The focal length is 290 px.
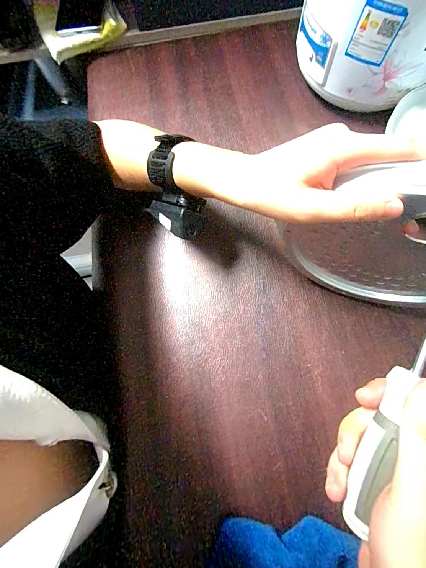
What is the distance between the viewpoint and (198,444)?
0.332m

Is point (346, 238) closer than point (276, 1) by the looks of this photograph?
Yes

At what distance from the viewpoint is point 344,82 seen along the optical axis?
0.332m

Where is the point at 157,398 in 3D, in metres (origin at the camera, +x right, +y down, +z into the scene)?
(-0.055, 0.118, 0.343)

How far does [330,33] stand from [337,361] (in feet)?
1.272

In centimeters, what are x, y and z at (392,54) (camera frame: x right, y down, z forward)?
(21.1, -26.6, 28.1)

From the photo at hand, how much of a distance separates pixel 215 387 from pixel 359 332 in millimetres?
174

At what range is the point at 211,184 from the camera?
0.763 ft

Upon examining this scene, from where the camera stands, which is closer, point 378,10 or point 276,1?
point 378,10

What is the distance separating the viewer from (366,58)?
0.295m

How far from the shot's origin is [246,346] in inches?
13.60

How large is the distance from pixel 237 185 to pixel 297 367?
217mm

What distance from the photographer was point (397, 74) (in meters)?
0.303

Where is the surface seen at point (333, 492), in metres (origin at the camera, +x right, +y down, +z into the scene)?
(0.068, 0.111, 0.174)

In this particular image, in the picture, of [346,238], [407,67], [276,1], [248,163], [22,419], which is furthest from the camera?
[276,1]

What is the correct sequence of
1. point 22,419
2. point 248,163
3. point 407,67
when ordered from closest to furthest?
point 22,419
point 248,163
point 407,67

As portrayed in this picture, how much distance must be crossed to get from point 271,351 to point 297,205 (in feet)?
0.663

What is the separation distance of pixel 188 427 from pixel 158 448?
3.5 cm

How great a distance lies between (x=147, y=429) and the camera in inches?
13.24

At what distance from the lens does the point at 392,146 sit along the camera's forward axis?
155 millimetres

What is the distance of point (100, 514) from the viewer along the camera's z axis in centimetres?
20.6

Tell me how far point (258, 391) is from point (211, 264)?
0.154 metres

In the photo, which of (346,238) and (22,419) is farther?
(346,238)
